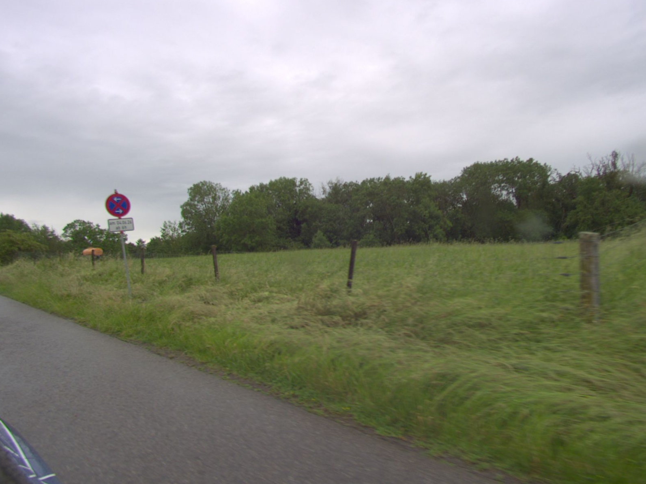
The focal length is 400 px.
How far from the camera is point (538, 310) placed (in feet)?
16.4

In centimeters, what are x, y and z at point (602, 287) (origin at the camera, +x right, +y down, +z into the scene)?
(328, 52, 465)

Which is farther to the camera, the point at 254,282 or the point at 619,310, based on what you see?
the point at 254,282

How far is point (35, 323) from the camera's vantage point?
8.76 m

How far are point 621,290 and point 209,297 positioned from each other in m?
6.98

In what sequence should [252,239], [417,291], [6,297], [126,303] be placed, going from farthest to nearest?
[252,239], [6,297], [126,303], [417,291]

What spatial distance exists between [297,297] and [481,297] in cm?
349

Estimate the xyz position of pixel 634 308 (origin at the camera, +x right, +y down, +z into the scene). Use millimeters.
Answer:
(3569, 746, 4531)

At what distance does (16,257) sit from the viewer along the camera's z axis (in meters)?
26.2

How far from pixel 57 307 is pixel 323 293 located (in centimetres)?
742

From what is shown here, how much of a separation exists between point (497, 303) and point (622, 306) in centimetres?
140

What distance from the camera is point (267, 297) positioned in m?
7.79

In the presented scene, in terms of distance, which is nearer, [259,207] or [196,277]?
[196,277]

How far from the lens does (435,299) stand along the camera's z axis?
5.46 meters

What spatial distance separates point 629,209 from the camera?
6492 cm

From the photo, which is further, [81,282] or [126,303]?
[81,282]

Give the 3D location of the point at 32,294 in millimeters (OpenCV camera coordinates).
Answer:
(-8396, 1468, 11965)

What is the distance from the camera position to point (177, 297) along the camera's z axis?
9.51 meters

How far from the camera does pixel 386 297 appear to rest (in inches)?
247

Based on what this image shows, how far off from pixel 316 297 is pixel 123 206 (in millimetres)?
6104

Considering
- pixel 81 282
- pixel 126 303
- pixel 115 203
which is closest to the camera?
pixel 126 303

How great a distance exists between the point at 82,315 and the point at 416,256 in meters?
9.11

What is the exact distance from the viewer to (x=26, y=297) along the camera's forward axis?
12.4m
